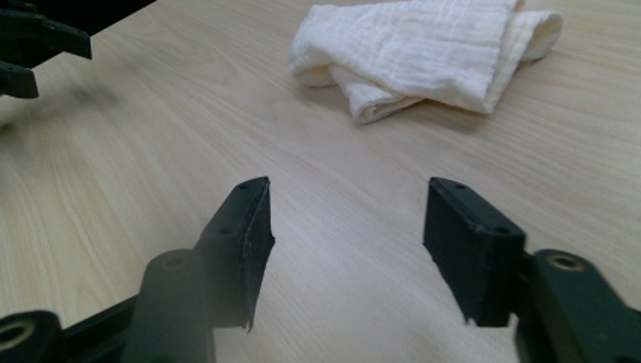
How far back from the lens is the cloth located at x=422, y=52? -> 20.8 centimeters
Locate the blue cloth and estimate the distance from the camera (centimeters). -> No blue cloth in this image
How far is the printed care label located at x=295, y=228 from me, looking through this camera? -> Not in the image
